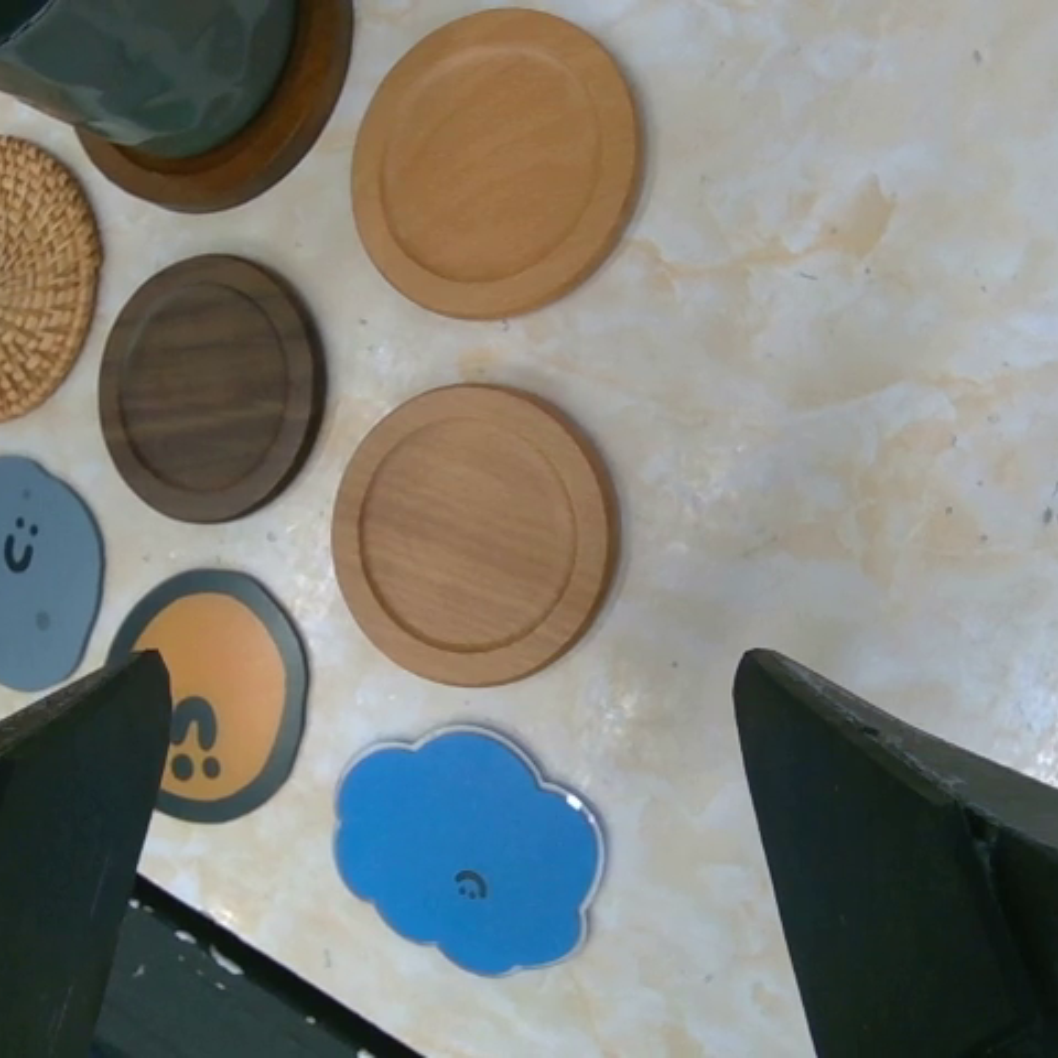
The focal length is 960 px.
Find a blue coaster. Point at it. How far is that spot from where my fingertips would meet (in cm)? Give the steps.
Where the fingertips would meet: pixel (451, 667), depth ≈ 14.9 cm
Blue coaster: pixel (468, 849), depth ≈ 29.1 cm
Forward = object depth - fingertip depth = 29.1 - 14.9 = 14.2 cm
Right of the fingertips ≈ 0.1 cm
Down from the fingertips ≈ 7.6 cm
Distance = √(forward² + right² + down²) = √(14.2² + 0.1² + 7.6²) = 16.1 cm
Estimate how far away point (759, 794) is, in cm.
13.8
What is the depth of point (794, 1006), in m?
0.258
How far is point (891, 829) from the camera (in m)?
0.095
